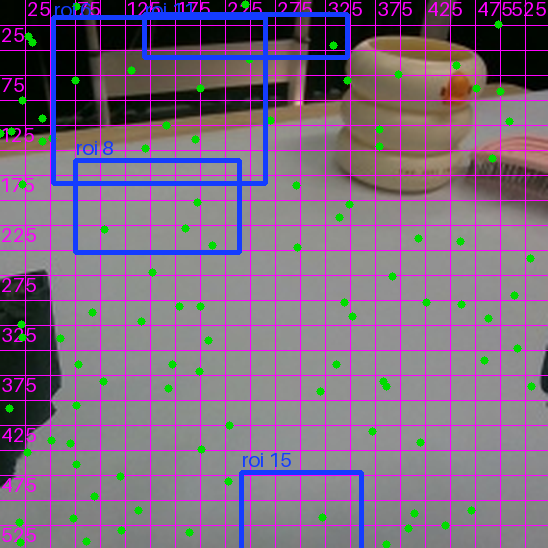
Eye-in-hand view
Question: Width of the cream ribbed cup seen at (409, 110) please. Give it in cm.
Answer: about 9.9 centimeters

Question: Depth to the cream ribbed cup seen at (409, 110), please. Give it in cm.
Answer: about 35.5 centimeters

